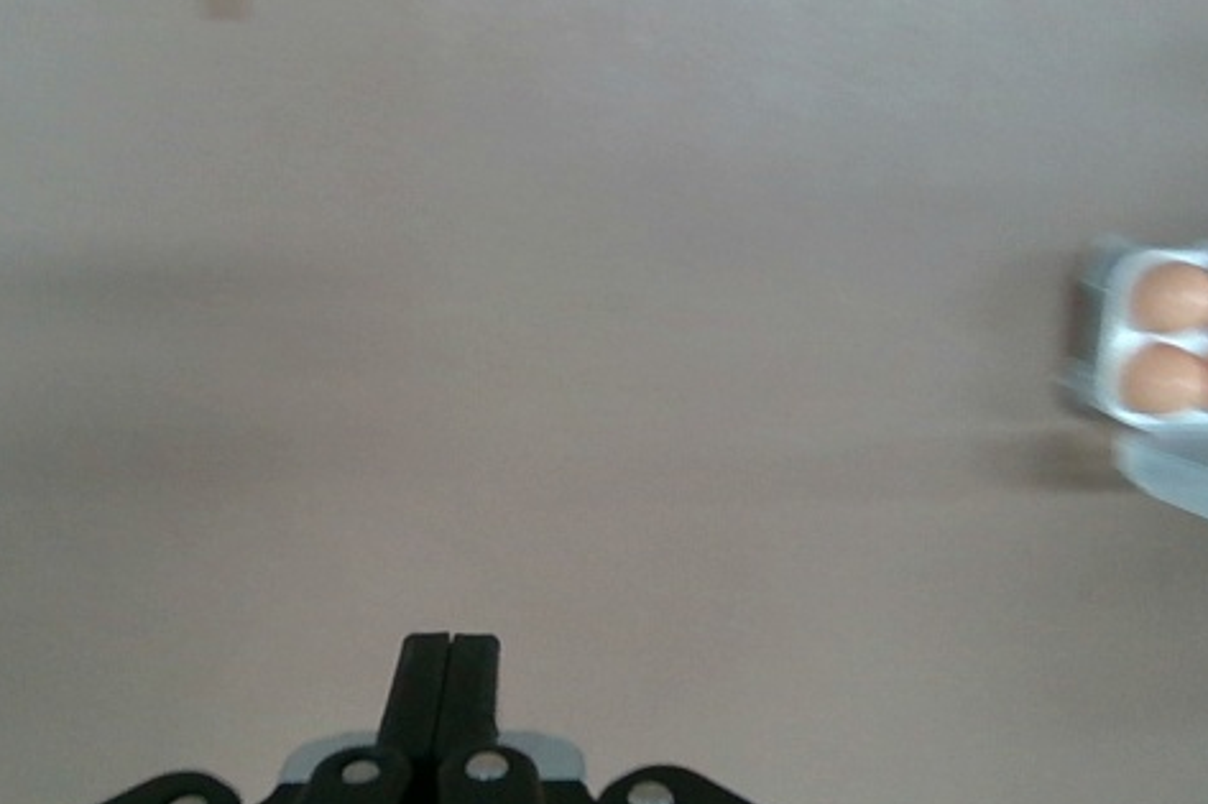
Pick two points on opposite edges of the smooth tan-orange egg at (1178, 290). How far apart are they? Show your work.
True size ≈ 3.6 cm
Edge pixels: (1178, 261), (1178, 330)
Apparent size = 330 − 261 = 69 px
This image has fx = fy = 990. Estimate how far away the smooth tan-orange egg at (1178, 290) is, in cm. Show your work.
Distance from the camera = focal length × true size ÷ apparent size = 990 × 3.6 ÷ 69 = 51.7 cm
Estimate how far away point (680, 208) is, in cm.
54.0
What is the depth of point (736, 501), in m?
0.58
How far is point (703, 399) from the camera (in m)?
0.56
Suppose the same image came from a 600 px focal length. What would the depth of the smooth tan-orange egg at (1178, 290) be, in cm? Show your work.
Distance from the camera = focal length × true size ÷ apparent size = 600 × 3.6 ÷ 69 = 31.3 cm
